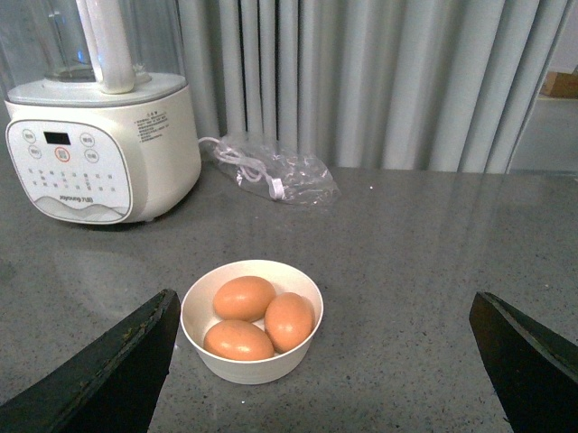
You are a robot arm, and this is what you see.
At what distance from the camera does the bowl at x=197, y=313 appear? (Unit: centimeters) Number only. 31.8
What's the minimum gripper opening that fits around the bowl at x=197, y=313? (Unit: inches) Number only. 4.6
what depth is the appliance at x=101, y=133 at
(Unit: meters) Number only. 0.398
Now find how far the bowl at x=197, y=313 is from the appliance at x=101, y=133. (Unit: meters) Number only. 0.235
